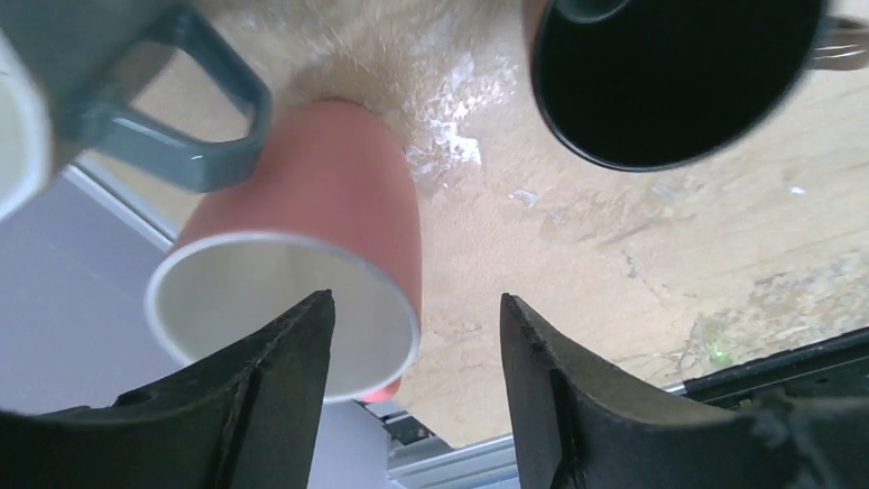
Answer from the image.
Question: Which way do you tap the grey mug at (61, 52), left or right in this view, to open the gap between it and the black mug at (677, 52)?
Answer: left

Question: In a frame centered on the black mug at (677, 52) with image x pointing right, is the x coordinate of the grey mug at (61, 52) positive or negative?
Answer: negative

Question: Suppose someone insists the pink mug at (330, 197) is not farther from the camera than the grey mug at (61, 52). Are they wrong or right?
Answer: wrong

Question: Cutting a taut straight cable from the camera to each object, which object, the grey mug at (61, 52) or the pink mug at (330, 197), gets the longer cable?
Answer: the pink mug

